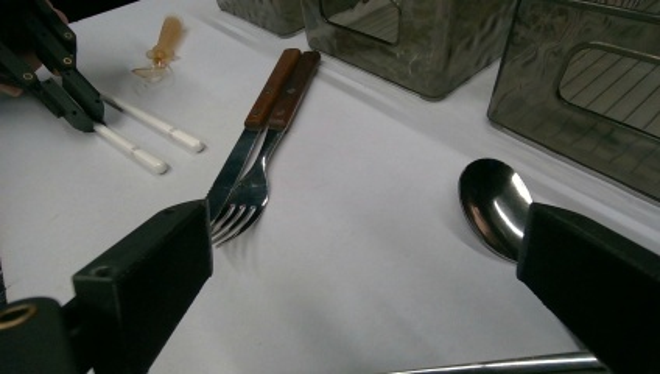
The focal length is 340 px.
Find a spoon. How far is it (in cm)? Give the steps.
Pixel: (495, 198)
Edge pixels: (473, 229), (525, 185)
Size in pixels = √((525 - 473)² + (229 - 185)²) = 68 px
Real size ≈ 3.3 cm
Depth = focal length · real size / size in pixels = 340 · 3.3 / 68 = 16.5 cm
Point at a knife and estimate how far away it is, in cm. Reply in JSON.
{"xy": [257, 117], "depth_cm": 23.2}
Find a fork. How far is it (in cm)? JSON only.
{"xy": [246, 203], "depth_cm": 19.1}
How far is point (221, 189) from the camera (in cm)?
20.1
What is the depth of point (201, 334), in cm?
14.7
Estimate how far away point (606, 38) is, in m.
0.141
